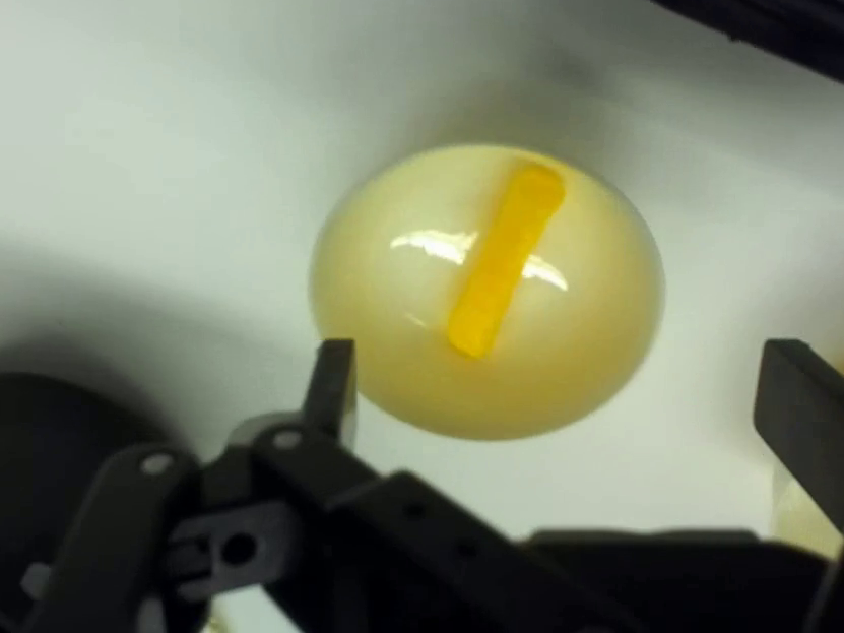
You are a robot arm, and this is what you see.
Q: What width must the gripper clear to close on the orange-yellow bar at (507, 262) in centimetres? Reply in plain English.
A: Best guess: 1.4 centimetres.
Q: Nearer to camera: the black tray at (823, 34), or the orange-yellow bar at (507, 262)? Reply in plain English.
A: the black tray
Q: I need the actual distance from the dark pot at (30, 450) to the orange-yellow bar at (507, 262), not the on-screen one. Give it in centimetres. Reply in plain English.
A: The distance is about 14.7 centimetres.
